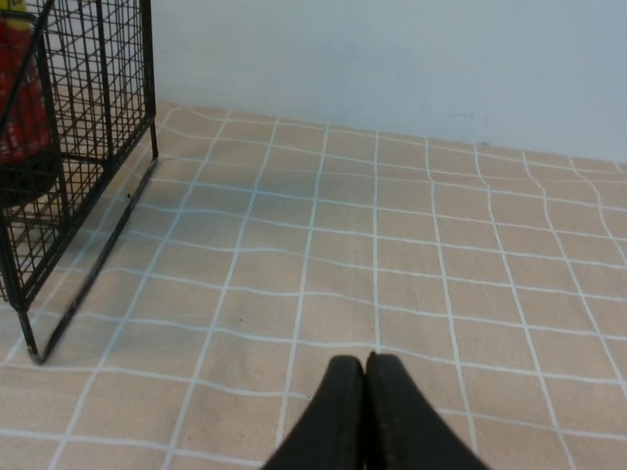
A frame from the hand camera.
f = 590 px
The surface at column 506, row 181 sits fifty-seven centimetres from the camera.
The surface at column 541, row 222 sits fifty-two centimetres from the camera.
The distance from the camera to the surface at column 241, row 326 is thirty-eight centimetres.
